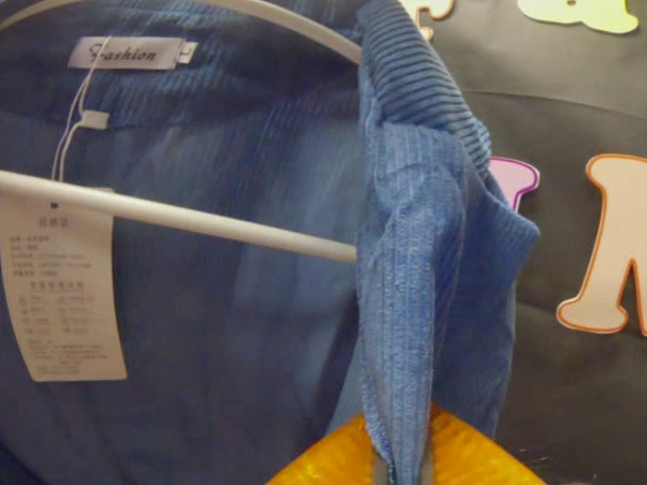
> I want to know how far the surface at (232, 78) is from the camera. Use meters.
0.10 meters
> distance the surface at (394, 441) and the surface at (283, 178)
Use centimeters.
11 centimeters
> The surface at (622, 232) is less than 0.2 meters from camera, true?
no
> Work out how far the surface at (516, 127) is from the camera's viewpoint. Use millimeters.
440 millimeters
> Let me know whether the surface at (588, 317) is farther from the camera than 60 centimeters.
no
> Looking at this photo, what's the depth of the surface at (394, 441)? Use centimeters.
9 centimeters
